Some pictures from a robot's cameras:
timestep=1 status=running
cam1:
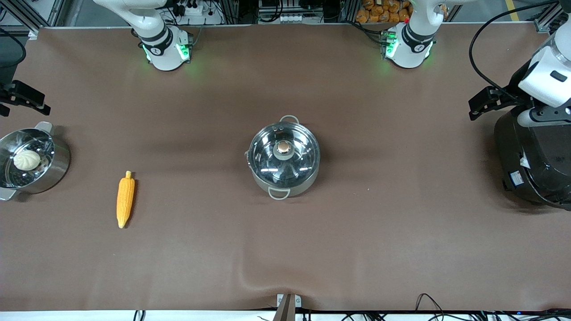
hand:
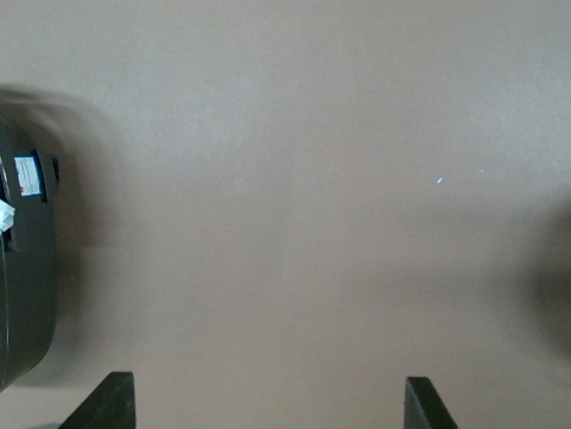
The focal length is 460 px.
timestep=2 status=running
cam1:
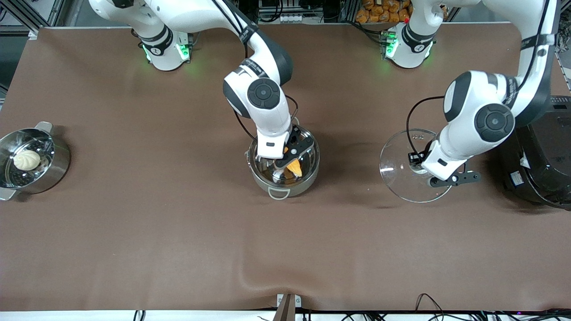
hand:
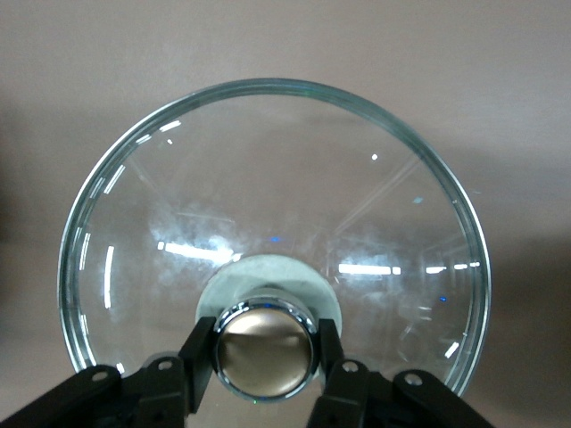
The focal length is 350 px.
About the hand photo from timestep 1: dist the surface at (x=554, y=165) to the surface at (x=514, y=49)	0.155 m.
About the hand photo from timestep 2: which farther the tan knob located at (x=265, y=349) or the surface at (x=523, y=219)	The surface at (x=523, y=219).
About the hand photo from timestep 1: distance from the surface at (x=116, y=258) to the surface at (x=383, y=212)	0.365 m.
